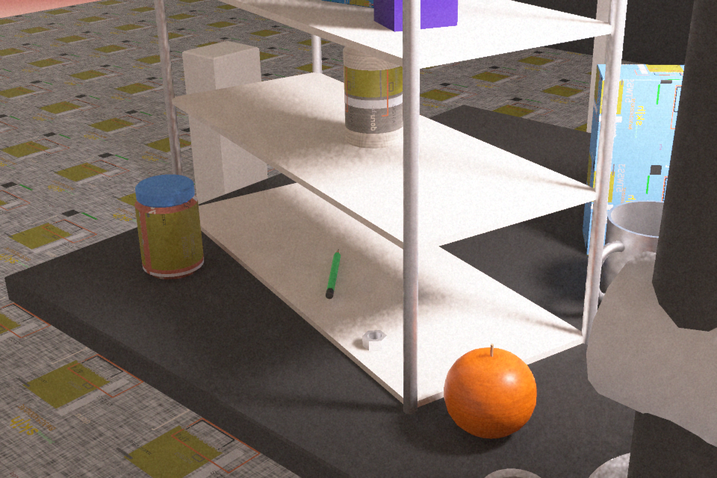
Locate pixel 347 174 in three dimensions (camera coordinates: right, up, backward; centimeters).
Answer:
(-1.0, 5.8, -84.5)

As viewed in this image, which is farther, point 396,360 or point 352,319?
point 352,319

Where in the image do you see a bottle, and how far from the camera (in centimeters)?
[372, 101], 88.7 centimeters

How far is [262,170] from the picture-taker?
250.4cm

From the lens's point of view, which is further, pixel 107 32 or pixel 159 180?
pixel 107 32

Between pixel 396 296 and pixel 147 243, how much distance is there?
26.5cm

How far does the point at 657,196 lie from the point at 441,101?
2.731 meters

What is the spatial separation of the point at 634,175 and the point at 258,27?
4232 mm

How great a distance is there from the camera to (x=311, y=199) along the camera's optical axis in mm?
1164

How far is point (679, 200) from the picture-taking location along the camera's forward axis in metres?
0.505

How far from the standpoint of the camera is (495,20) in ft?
2.491

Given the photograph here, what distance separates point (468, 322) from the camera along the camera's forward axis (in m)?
0.880

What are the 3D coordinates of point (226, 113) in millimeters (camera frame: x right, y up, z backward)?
(-144, 136, -1021)

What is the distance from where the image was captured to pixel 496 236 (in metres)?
1.069

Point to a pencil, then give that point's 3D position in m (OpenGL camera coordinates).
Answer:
[333,275], at (-0.026, -0.037, -0.958)

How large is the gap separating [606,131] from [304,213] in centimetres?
45.0

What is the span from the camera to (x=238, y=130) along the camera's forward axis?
968mm

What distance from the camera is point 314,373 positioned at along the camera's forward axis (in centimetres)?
81.6
